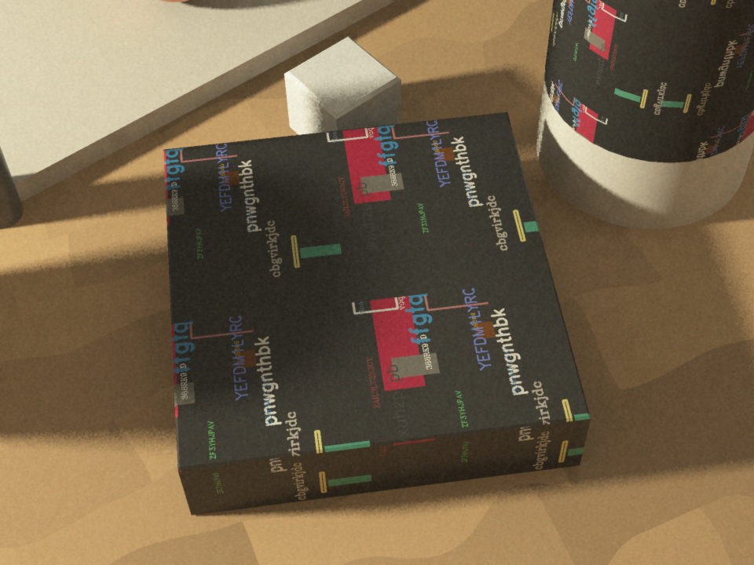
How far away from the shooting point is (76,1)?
578 millimetres

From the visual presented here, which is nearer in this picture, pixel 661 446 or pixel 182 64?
pixel 661 446

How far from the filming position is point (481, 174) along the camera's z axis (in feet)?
1.58

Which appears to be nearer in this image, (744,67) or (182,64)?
(744,67)

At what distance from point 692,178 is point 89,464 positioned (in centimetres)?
25.0

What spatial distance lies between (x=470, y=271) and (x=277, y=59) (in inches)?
6.58

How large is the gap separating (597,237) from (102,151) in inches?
8.25

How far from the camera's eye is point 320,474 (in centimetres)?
42.3

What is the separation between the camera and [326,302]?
0.45 metres

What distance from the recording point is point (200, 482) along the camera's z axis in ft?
1.37

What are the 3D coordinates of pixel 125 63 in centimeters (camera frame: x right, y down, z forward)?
(-11.1, -9.6, 55.4)

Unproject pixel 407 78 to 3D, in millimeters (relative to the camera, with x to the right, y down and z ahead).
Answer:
(13, -91, 561)

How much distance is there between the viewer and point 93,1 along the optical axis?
1.896ft

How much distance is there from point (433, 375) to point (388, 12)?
224 mm

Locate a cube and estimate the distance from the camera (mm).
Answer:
[342, 91], 509 mm

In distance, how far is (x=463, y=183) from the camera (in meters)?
0.48

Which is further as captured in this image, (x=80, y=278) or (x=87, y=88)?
(x=87, y=88)

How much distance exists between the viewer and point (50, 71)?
551 millimetres
